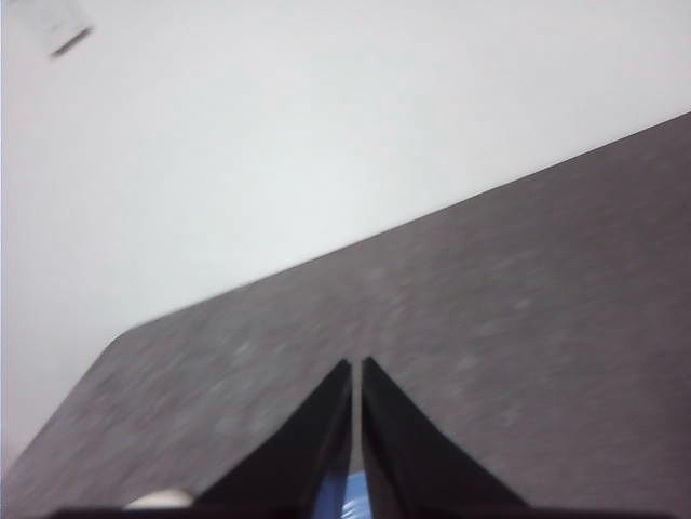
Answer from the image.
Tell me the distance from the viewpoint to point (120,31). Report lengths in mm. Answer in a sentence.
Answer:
The depth of point (120,31) is 727 millimeters.
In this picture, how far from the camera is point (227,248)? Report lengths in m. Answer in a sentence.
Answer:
The camera is separated from point (227,248) by 0.889 meters.
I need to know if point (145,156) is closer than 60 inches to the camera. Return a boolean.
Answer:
True
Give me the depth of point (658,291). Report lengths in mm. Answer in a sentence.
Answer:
In camera coordinates, point (658,291) has a depth of 434 millimeters.
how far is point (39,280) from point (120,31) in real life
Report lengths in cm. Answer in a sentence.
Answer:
Point (39,280) lies at a distance from point (120,31) of about 55.5 centimeters.
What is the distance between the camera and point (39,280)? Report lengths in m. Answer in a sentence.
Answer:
Point (39,280) sits 1.000 meters from the camera.
